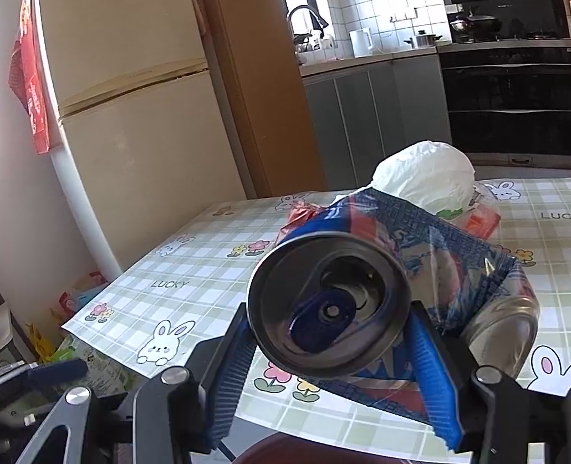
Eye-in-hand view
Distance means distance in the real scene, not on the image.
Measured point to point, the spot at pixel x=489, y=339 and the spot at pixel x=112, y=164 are 0.86 m apart.
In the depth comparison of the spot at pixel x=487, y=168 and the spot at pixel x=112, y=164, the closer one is the spot at pixel x=112, y=164.
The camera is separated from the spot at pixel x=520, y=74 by 1.48 m.
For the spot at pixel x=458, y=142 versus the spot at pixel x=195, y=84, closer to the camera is the spot at pixel x=195, y=84.
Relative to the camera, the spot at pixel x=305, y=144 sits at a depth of 1.22 m.
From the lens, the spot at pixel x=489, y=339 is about 0.11 m away.
